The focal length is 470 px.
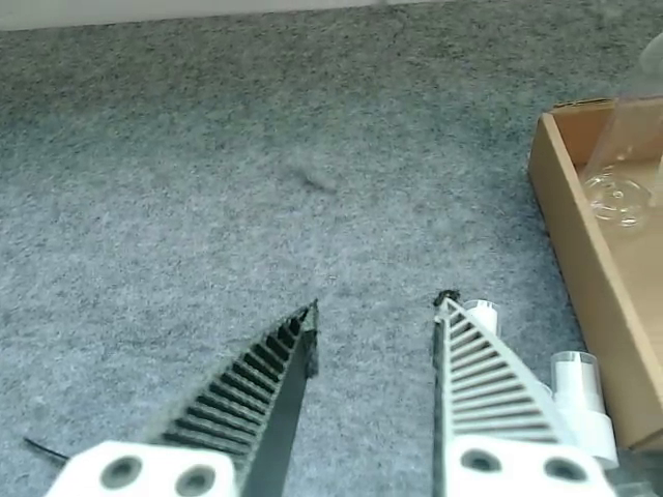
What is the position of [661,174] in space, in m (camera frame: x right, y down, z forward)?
(0.172, -0.038, 0.244)

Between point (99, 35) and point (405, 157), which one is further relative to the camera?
point (99, 35)

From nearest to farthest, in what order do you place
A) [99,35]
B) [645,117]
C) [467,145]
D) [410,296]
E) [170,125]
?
[645,117], [410,296], [467,145], [170,125], [99,35]

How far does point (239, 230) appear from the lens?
10.51 inches

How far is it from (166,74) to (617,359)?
344mm

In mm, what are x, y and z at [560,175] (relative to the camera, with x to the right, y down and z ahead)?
(105, -33, 215)

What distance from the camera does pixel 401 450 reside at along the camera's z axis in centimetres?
19.3

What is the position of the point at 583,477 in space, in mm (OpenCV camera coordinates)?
(38, 35, 71)

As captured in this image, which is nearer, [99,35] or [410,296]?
[410,296]

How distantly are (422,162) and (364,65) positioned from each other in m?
0.102

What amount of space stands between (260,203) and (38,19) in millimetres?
314

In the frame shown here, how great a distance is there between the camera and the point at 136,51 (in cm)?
38.0

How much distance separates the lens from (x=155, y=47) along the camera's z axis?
1.246ft

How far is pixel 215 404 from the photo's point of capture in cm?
9.1

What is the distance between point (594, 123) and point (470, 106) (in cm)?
8.1

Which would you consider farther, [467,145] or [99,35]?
[99,35]

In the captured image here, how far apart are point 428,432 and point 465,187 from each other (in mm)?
135

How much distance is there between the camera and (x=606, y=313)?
0.185m

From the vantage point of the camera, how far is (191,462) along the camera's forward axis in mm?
71

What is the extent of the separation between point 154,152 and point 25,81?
16.1 cm

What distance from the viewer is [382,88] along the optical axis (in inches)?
12.58

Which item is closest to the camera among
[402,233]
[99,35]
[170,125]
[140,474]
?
[140,474]

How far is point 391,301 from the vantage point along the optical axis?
0.755 ft
